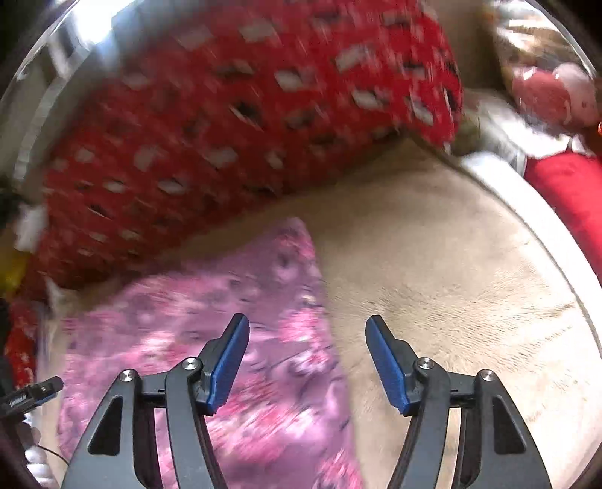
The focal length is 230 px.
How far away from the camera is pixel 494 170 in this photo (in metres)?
0.168

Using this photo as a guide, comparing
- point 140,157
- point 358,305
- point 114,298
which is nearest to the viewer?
point 358,305

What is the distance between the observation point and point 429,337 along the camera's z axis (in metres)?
0.119

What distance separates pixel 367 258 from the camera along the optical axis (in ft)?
0.561

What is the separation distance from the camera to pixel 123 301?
189 millimetres

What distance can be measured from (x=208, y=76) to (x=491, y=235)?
31.8 cm

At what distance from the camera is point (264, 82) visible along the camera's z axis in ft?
0.677

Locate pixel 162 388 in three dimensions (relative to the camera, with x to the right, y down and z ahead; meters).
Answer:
(-0.050, 0.047, 0.060)

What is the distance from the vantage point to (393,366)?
0.074 m

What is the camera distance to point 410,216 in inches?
7.00

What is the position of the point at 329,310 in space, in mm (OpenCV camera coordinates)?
(17, 39, 156)

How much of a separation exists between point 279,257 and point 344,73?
0.226m

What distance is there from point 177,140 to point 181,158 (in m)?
0.027

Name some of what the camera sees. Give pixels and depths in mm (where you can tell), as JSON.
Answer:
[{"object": "red cushion", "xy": [572, 187]}, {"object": "red pillow", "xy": [245, 124], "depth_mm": 241}, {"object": "stuffed toy", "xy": [553, 94]}]

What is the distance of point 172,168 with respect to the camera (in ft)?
0.863

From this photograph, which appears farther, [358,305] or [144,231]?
[144,231]

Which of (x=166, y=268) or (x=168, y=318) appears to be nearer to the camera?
(x=168, y=318)

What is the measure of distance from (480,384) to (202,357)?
4.10 inches
